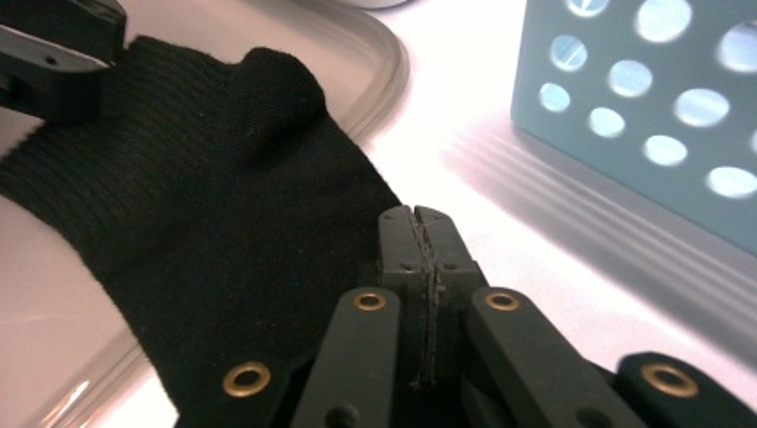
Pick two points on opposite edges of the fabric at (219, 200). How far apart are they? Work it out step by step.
True size ≈ 8.1 cm
Edge pixels: (108, 290), (328, 114)
Apparent size = √((328 − 108)² + (290 − 114)²) = 282 px
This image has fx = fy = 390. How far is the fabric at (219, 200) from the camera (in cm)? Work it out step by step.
Distance from the camera = focal length × true size ÷ apparent size = 390 × 8.1 ÷ 282 = 11.2 cm
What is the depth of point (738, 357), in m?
0.091
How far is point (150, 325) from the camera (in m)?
0.096
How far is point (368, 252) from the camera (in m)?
0.100
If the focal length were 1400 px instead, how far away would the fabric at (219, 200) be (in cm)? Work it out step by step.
Distance from the camera = focal length × true size ÷ apparent size = 1400 × 8.1 ÷ 282 = 40.2 cm
